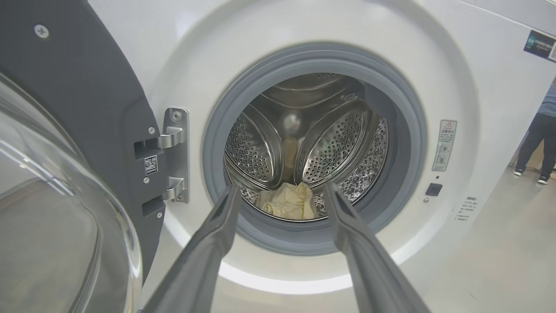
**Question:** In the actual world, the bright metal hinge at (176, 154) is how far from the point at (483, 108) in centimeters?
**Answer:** 36.6 centimetres.

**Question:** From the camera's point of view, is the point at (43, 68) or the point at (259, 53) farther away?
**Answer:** The point at (259, 53).

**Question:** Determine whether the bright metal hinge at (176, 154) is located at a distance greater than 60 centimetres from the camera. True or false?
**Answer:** False.

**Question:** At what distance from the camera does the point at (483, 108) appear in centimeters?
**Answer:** 24.1 centimetres.

